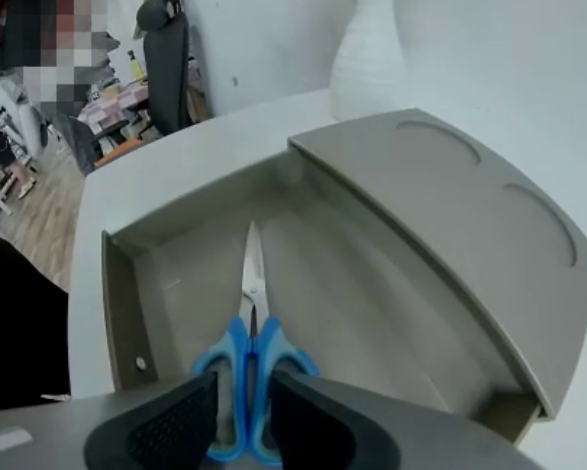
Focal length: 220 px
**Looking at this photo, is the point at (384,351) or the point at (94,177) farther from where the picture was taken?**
the point at (94,177)

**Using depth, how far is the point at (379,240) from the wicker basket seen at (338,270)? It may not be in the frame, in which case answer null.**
null

